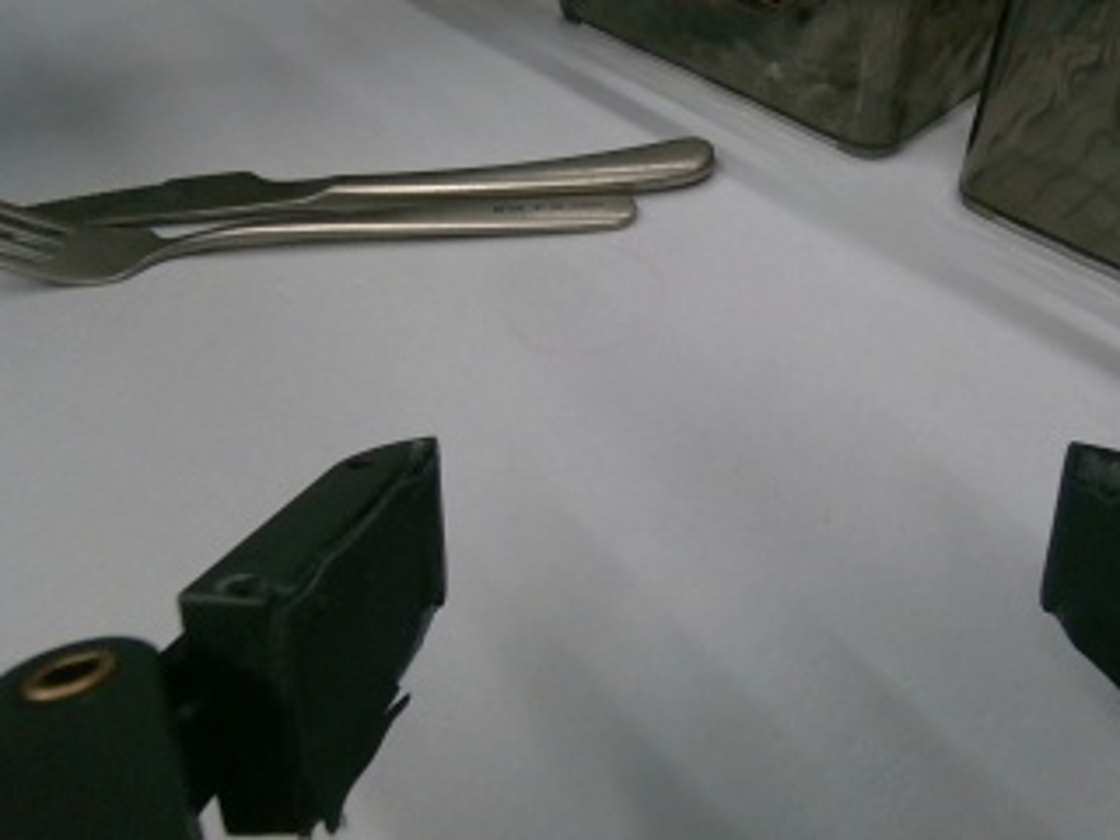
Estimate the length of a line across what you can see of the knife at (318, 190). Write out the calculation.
Real span ≈ 19.6 cm
Edge pixels: (40, 212), (710, 161)
Span in pixels = sqrt((710 - 40)^2 + (212 - 161)^2) = 672 px
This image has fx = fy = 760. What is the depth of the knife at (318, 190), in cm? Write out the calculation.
Depth = focal length * real span / span in pixels = 760 * 19.6 / 672 = 22.2 cm
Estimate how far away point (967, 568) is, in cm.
13.5
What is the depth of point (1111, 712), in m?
0.118
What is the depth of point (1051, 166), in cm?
17.7
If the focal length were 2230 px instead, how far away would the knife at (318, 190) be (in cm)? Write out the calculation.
Depth = focal length * real span / span in pixels = 2230 * 19.6 / 672 = 65.0 cm
